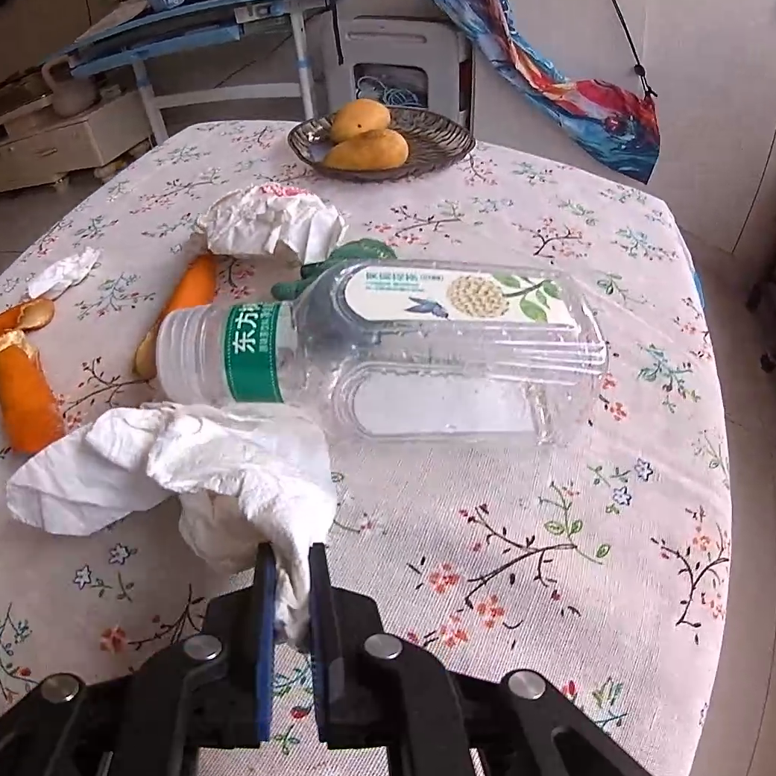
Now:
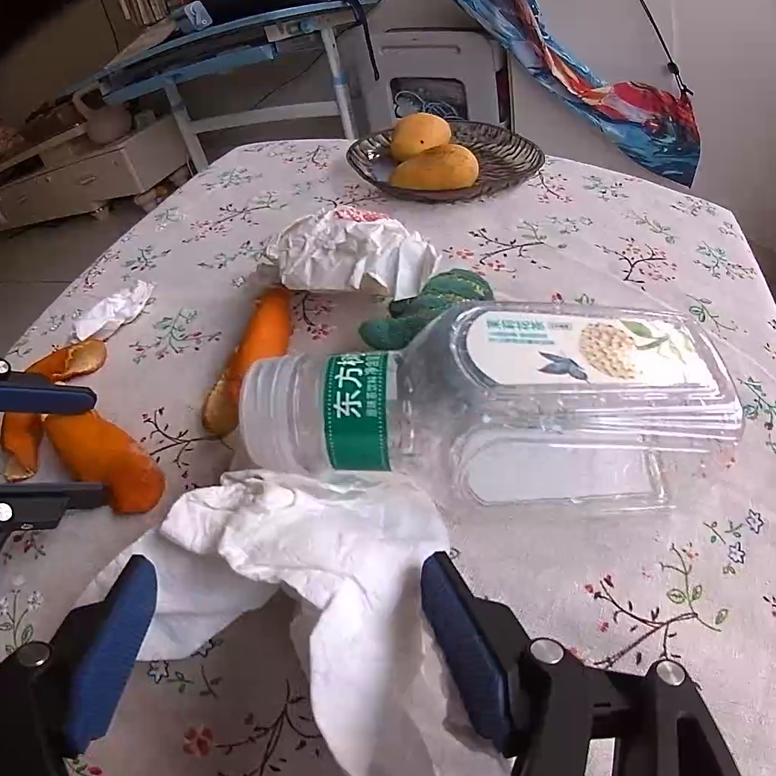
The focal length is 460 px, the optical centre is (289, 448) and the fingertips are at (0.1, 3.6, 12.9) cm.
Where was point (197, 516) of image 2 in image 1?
[117, 430]
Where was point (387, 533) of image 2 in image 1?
[279, 458]
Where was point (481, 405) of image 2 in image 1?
[352, 340]
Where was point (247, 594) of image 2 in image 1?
[152, 501]
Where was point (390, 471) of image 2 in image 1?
[283, 403]
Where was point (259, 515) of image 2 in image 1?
[173, 439]
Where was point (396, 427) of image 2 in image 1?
[284, 362]
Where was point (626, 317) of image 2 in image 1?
[501, 273]
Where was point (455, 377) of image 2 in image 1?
[334, 319]
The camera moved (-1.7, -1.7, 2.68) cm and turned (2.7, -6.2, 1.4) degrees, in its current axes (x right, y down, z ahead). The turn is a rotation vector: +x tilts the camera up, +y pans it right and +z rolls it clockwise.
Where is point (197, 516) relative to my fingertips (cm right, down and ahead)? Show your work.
Match in image 1: (117, 430)
Lens distortion: small
Corrected for the turn = (117, 430) rotated by (-2.7, 6.2, -1.4) degrees = (172, 455)
Shift in y = 455 - 516 = -61 px
Pixels from centre = 455 - 448 = 7 px
Depth = (focal length * move down - pixels from centre * move ahead) / shift = (460 * (-1.7) - 7 * 2.68) / (-61) = (-782 - 18.76) / (-61) = -800.76 / (-61) = 13.1 cm
Right of the camera = (x - centre x) * depth / focal length = (197 - 289) * 13.1 / 460 = -2.6 cm
Down from the camera = (y - centre y) * depth / focal length = (516 - 448) * 13.1 / 460 = 1.9 cm
Offset = (right, down, depth) - fingertips = (-2.6, 1.9, 13.1) - (0.1, 3.6, 12.9) = (-2.7, -1.7, 0.2) cm
Would the fingertips close on that exact spot? maybe
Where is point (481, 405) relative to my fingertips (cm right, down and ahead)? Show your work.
Match in image 1: (352, 340)
Lens distortion: too large to triangulate
Depth by eye: about 11.5 cm
Right of the camera: about 5.1 cm
Down from the camera: about -1.1 cm
Offset = (right, down, depth) - fingertips = (5.1, -1.1, 11.5) - (0.1, 3.6, 12.9) = (5.0, -4.7, -1.4) cm
Would the fingertips close on that exact spot? no
